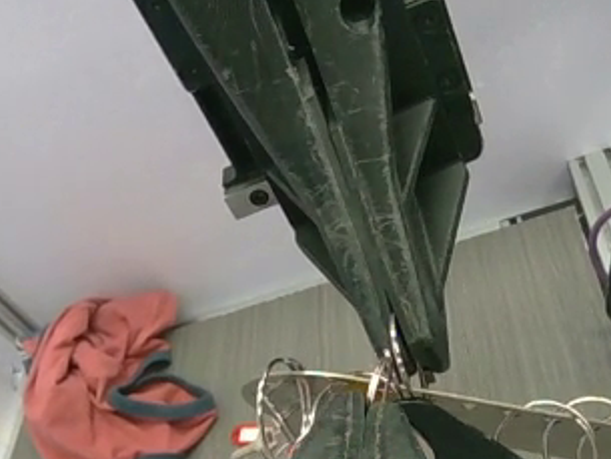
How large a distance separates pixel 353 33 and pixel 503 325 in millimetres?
619

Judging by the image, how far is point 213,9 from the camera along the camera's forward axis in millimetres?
180

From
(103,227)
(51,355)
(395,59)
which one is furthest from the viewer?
(103,227)

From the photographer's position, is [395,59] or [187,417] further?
[187,417]

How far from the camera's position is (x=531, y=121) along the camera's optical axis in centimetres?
84.2

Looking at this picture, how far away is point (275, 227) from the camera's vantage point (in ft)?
3.125

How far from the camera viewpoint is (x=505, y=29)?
2.551 ft

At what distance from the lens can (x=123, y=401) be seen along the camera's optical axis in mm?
827

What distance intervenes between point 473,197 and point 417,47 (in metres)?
0.716

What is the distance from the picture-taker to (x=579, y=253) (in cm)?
77.5

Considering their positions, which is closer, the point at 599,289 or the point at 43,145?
the point at 599,289

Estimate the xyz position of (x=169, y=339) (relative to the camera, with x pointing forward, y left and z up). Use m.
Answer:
(0.961, 0.165, -0.135)

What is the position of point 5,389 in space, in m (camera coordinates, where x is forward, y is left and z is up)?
(1.007, 0.380, -0.204)

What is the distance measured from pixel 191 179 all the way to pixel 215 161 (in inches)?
1.48

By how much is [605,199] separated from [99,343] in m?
0.584

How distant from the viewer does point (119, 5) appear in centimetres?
77.7

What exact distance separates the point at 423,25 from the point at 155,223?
767mm

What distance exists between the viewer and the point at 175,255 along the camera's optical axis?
0.978m

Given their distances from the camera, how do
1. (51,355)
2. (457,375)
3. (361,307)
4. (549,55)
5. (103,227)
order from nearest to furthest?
(361,307)
(457,375)
(549,55)
(51,355)
(103,227)

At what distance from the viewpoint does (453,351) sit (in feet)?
2.477

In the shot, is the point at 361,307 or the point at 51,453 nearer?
the point at 361,307

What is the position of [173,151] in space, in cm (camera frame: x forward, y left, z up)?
(88.1, 14.2, 8.2)
